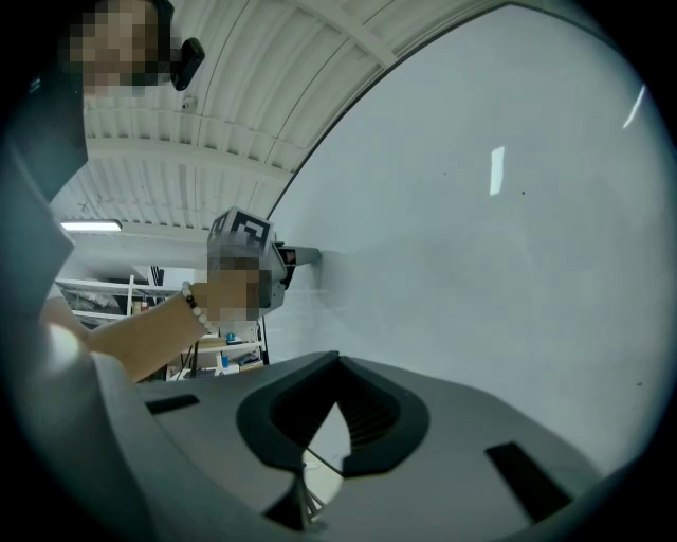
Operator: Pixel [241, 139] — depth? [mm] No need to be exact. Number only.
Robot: 1203
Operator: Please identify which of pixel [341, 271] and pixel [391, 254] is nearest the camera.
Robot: pixel [391, 254]
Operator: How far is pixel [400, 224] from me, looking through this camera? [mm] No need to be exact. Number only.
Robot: 201
